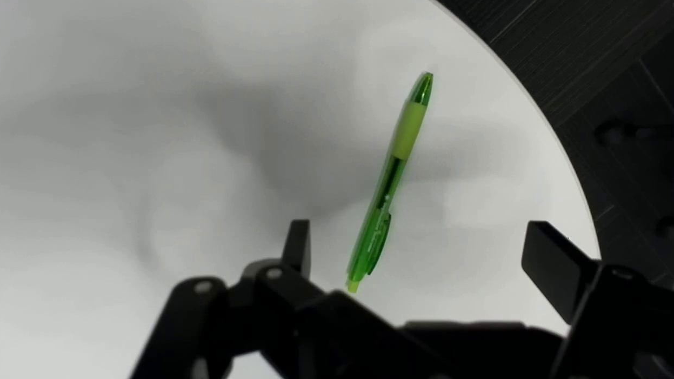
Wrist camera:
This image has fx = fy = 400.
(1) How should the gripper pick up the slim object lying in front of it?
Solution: Gently, across the middle of its barrel.
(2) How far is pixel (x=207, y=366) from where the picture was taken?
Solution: 9cm
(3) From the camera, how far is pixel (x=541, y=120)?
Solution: 22cm
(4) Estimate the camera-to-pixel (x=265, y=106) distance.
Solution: 21cm
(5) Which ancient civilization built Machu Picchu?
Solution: Machu Picchu was built by the Inca in the 15th century.
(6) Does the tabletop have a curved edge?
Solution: Yes, it's curved.
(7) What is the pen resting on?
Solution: A white tabletop.
